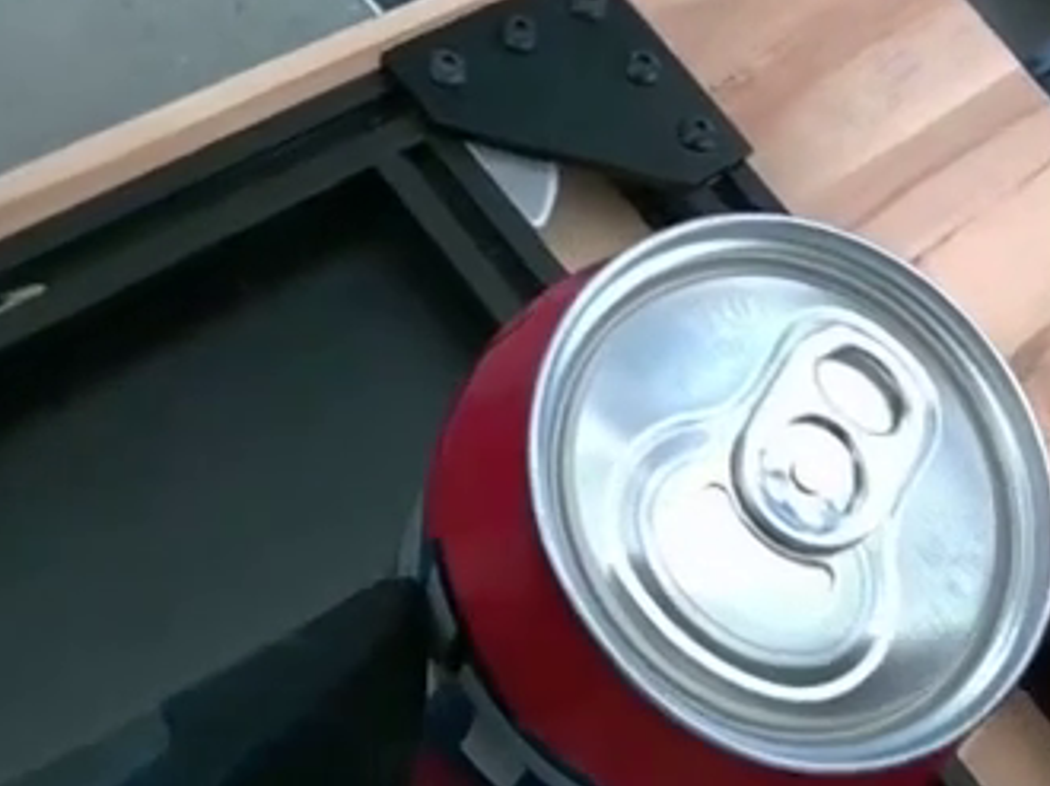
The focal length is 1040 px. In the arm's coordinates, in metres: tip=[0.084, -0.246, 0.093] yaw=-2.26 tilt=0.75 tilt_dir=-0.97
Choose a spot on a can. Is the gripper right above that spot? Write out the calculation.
Can: at (742, 507)
Where the gripper would land: (740, 631)
Offset right in the picture ≈ -0.006 m
Offset up in the picture ≈ 0.007 m
Picture right, in the arm's axes = (cos(yaw), sin(yaw)) = (cos(-2.26), sin(-2.26)) = (-0.636, -0.772)
Picture up, in the arm's axes = (-sin(yaw), cos(yaw)) = (0.772, -0.636)
Move = offset right · picture right + offset up · picture up = -0.006 · (-0.636, -0.772) + 0.007 · (0.772, -0.636) = (0.009, 0.000) m
Goal = tip + move = (0.084, -0.246) + (0.009, 0.000) = (0.093, -0.246) m
Length of the move = √(0.009² + 0.000²) = 0.009 m
Lined up (within 0.02 m)? 0.009 < 0.02, so yes
